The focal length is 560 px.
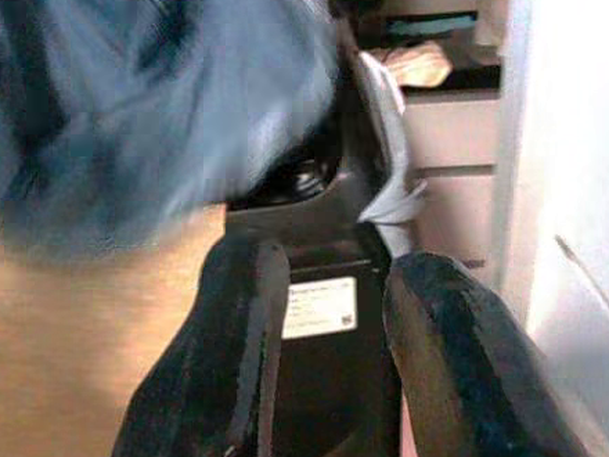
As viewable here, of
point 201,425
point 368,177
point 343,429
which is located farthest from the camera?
point 343,429

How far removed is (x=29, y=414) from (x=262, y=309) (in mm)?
481

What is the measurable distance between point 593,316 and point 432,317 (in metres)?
0.216

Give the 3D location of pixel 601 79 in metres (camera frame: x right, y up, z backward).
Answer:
(0.119, 0.060, -0.223)

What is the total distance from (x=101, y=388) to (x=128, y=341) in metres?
0.055

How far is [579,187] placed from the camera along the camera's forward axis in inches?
10.09

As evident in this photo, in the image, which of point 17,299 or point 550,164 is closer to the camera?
point 550,164

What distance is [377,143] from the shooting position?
0.418m

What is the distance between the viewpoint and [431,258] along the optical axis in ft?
0.307

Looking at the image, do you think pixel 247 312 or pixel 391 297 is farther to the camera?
pixel 391 297

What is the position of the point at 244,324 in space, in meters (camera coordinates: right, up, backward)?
(-0.008, -0.012, -0.070)

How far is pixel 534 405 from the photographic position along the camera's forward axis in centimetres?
6.1

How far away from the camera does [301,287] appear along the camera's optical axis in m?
0.426

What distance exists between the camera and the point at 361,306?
438mm

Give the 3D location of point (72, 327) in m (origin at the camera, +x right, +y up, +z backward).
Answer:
(-0.182, -0.078, -0.435)

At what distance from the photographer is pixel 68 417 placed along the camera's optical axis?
1.549 ft

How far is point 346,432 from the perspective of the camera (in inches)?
19.66

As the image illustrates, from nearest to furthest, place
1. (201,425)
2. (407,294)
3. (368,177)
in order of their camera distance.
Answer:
(201,425) → (407,294) → (368,177)

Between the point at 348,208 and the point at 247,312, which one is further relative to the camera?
the point at 348,208

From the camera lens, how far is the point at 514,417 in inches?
2.36

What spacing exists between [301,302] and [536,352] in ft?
1.196

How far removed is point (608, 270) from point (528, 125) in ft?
0.279

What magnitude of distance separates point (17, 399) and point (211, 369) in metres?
0.479
